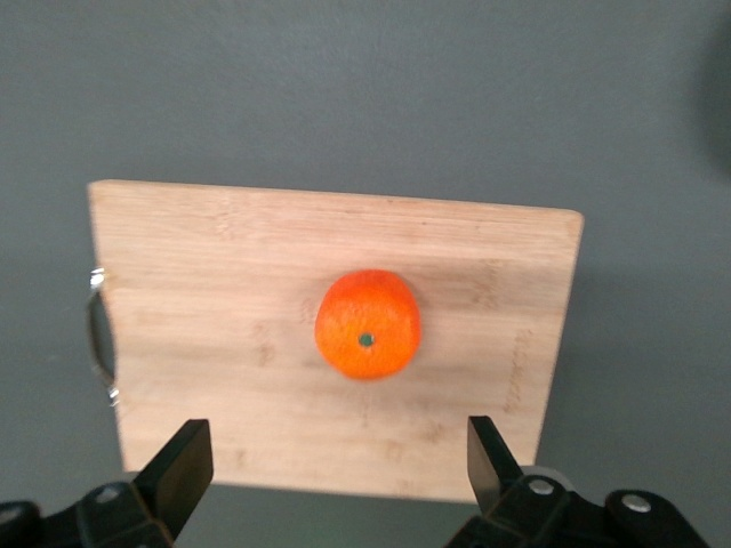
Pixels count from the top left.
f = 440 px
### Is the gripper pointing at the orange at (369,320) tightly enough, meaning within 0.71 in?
No.

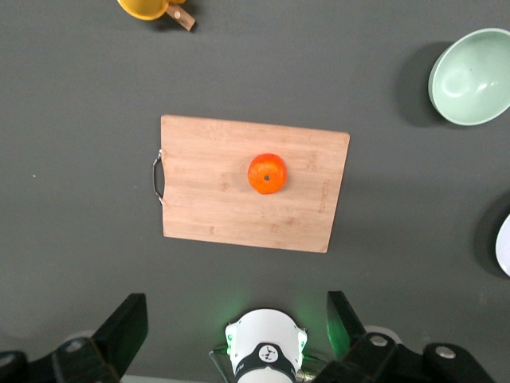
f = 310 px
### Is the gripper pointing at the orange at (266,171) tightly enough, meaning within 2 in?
No.

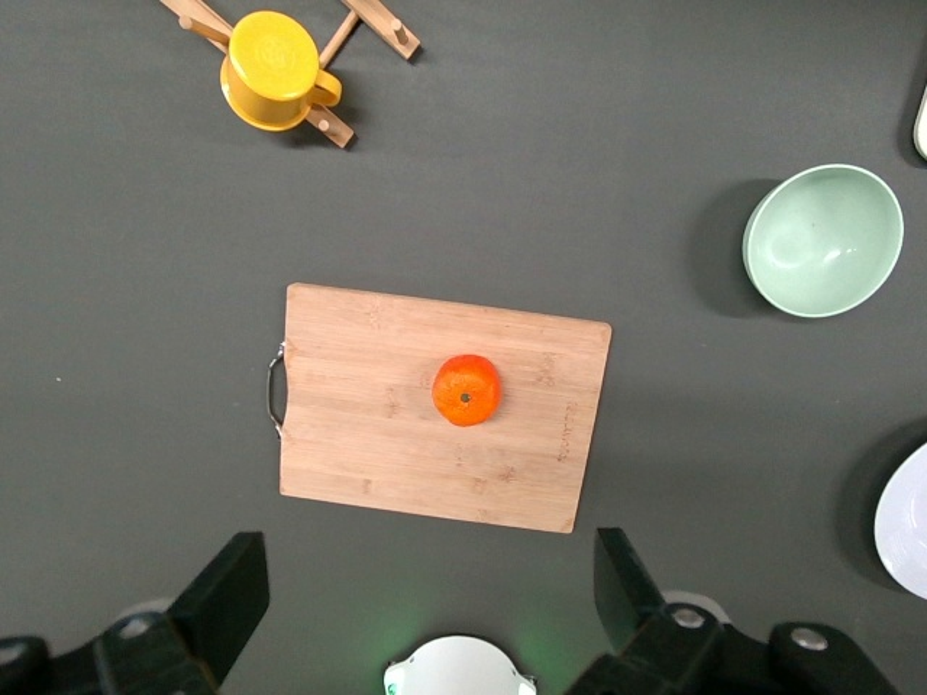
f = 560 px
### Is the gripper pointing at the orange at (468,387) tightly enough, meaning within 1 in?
Yes.

